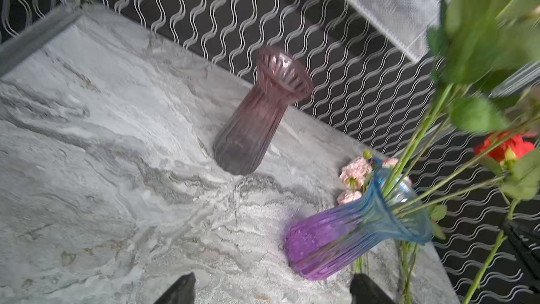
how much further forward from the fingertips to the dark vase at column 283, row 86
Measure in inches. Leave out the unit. 9.3
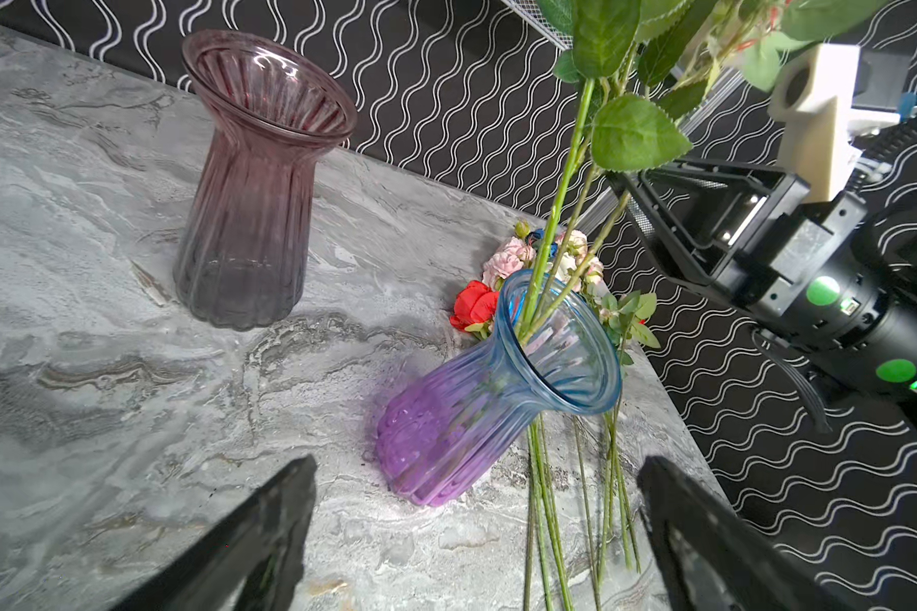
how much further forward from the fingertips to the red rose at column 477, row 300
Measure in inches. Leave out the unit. 13.9
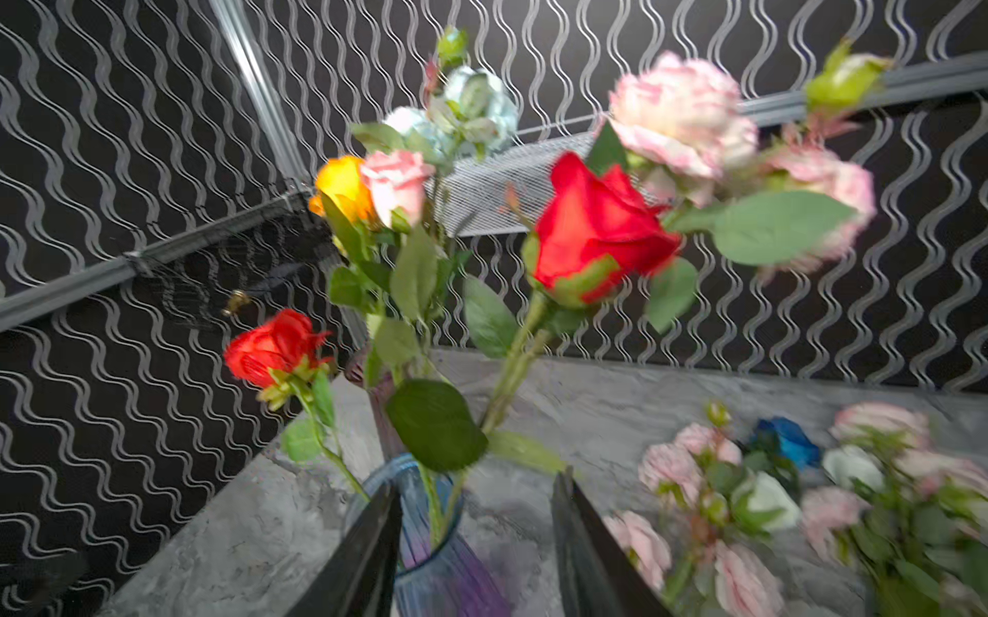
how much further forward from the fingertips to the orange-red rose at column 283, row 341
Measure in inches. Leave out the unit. 7.4
